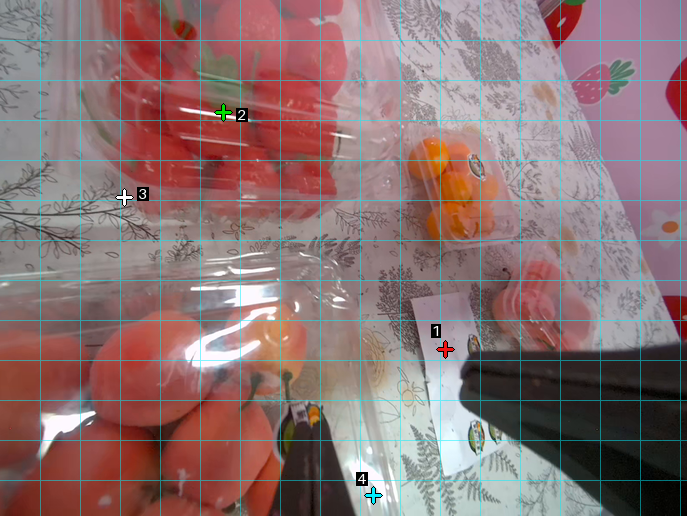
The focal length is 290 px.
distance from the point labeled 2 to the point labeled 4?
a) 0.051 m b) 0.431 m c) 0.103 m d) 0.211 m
d) 0.211 m
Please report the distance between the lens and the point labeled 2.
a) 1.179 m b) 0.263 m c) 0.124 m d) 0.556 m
c) 0.124 m
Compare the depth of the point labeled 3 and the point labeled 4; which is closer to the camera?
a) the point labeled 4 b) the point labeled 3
b) the point labeled 3
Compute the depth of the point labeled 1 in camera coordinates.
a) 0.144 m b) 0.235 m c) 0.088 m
b) 0.235 m
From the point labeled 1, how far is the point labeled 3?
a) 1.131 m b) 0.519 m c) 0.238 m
c) 0.238 m
